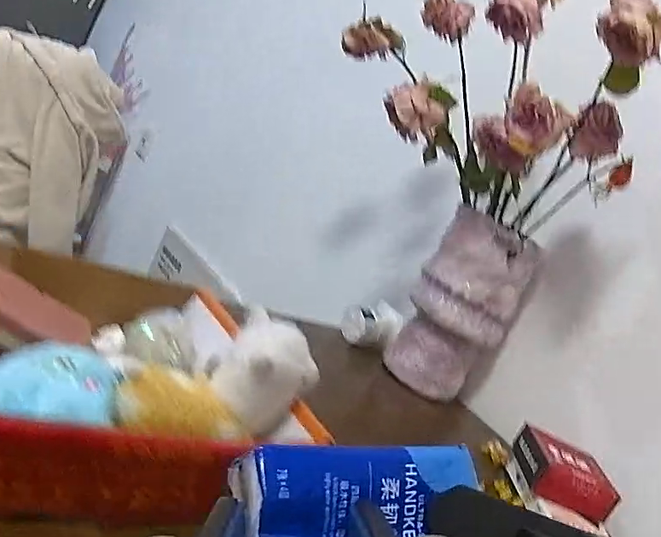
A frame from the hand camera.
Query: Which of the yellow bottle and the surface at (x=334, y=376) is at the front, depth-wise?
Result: I don't see the yellow bottle anywhere in the frame.
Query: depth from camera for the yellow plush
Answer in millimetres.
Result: Roughly 365 millimetres
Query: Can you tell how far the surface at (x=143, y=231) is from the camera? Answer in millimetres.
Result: Roughly 1737 millimetres
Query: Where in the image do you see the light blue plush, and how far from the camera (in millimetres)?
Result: (x=48, y=383), 336 millimetres
